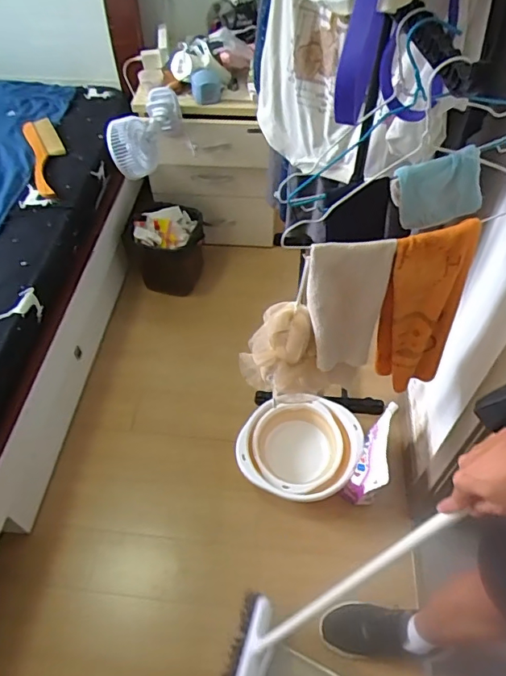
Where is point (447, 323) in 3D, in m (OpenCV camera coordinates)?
(0.343, -0.025, 0.880)

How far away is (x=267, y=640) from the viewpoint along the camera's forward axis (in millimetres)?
913

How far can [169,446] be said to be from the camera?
1.42 meters

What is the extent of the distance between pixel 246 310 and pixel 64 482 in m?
0.83

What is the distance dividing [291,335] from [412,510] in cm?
72.1

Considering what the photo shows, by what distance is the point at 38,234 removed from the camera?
1351 millimetres

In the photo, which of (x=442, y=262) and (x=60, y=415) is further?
(x=60, y=415)

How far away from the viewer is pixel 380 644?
1.10 meters

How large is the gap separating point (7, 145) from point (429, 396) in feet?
4.86

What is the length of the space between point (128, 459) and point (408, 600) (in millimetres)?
793

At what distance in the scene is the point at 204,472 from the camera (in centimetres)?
138.0

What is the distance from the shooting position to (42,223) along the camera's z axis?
4.465 ft

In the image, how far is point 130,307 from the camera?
5.417 ft

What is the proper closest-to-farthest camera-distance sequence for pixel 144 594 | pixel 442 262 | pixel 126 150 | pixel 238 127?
pixel 442 262 → pixel 144 594 → pixel 126 150 → pixel 238 127

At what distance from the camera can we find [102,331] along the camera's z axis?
1567 mm

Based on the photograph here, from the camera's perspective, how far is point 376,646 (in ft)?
3.62

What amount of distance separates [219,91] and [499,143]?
959 mm

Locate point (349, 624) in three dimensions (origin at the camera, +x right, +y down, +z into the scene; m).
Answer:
(0.214, 0.638, 1.110)

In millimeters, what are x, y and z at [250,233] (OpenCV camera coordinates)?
(-8, -390, 1863)

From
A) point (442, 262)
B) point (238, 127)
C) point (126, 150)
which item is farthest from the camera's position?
point (238, 127)

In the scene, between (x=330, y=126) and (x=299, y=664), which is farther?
(x=299, y=664)

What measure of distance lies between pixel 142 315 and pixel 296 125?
2.893 ft

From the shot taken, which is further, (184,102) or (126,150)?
(184,102)
